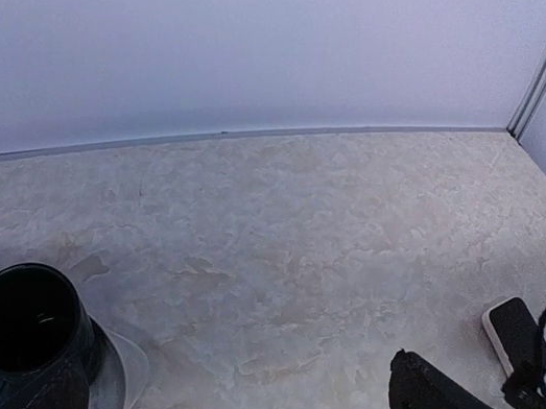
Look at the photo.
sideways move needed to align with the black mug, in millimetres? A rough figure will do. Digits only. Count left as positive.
+171
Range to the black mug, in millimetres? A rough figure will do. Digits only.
264
